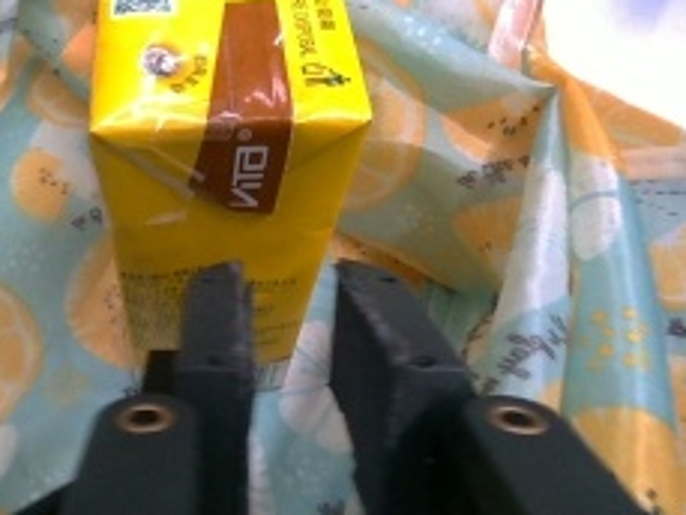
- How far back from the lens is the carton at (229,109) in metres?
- 0.089 m
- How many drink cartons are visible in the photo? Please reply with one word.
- One
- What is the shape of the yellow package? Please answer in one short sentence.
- The yellow package is a rectangular box.
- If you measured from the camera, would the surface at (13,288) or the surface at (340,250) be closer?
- The surface at (13,288)
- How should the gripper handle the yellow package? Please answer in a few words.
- Grip its sides gently, without crushing.
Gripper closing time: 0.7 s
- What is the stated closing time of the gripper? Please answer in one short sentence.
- The stated gripper closing time is 0.7 s.
